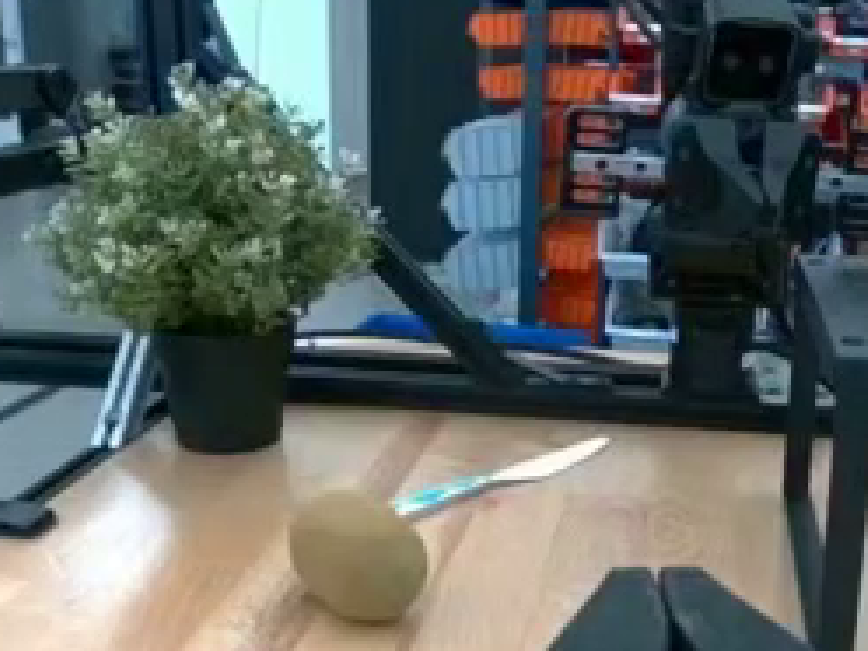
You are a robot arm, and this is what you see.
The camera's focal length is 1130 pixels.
Would a 8.6 centimetres slot accommodate the olive-brown fruit at (351, 540) widthwise? (Y/N)
=> Y
Tell me the distance between the camera and the olive-brown fruit at (351, 540). A rough figure will do. Say it as you would aloud.
=> Forty-nine centimetres
